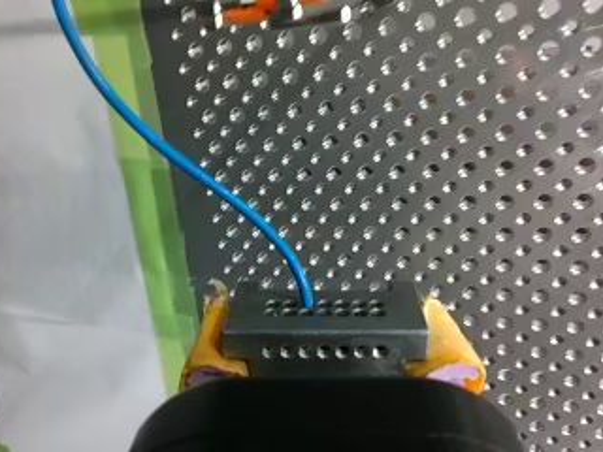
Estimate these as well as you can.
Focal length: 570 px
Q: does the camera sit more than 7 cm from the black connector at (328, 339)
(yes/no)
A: yes
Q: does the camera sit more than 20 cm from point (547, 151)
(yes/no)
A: yes
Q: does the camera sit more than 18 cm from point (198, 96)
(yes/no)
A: yes
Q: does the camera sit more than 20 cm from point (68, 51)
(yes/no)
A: yes
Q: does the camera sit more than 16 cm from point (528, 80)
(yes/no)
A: yes
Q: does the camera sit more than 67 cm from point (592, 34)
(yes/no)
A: no
